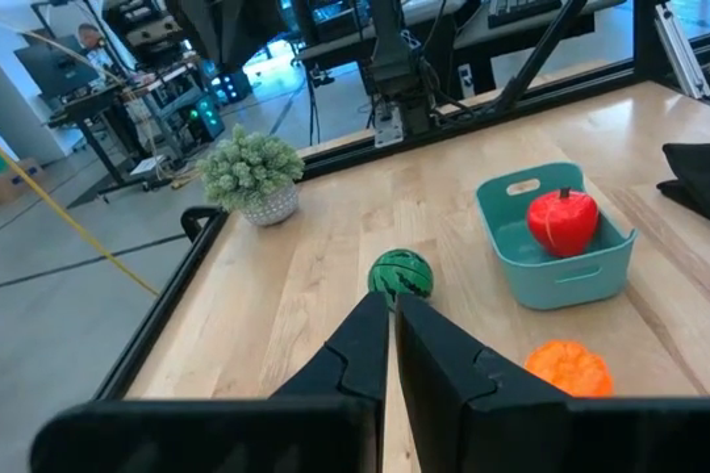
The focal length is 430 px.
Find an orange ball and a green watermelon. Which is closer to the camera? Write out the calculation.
Orange ball: at (563, 363), depth: about 27.1 cm
Green watermelon: at (399, 273), depth: about 37.5 cm
Comparison: 27.1 < 37.5
Closer: orange ball
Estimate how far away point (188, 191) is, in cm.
391.0
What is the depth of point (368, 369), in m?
0.066
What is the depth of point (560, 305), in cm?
34.9
